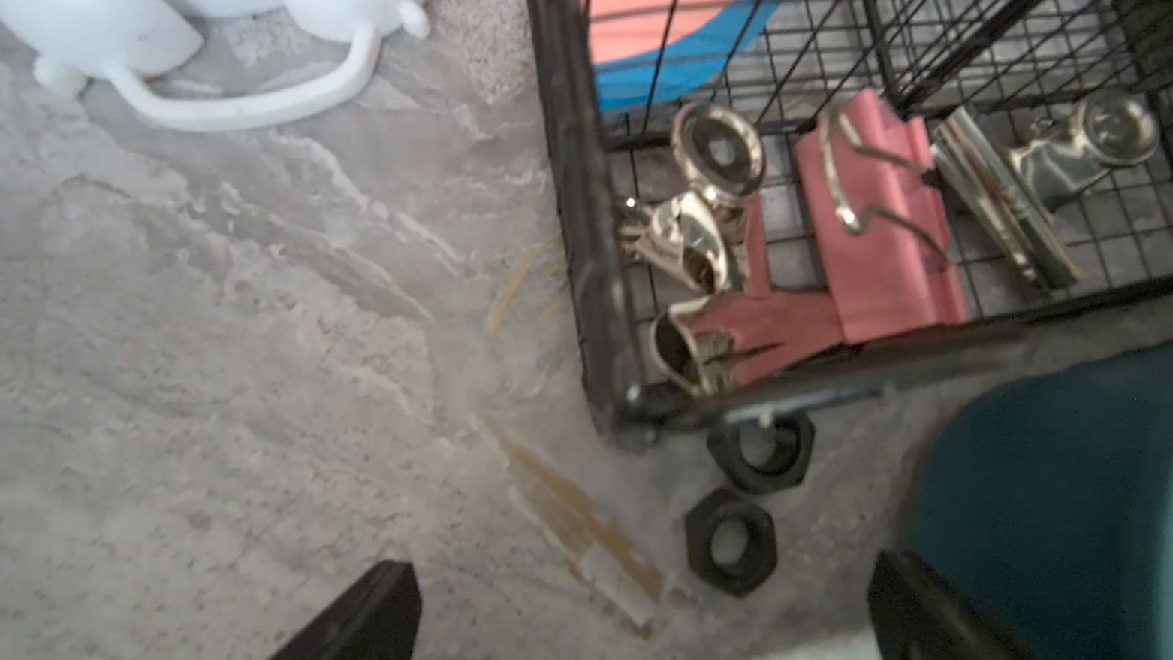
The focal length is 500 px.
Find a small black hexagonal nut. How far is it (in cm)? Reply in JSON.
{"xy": [735, 575], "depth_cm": 11.0}
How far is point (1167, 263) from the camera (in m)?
0.145
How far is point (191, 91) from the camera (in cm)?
11.3
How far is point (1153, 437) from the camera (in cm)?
6.5
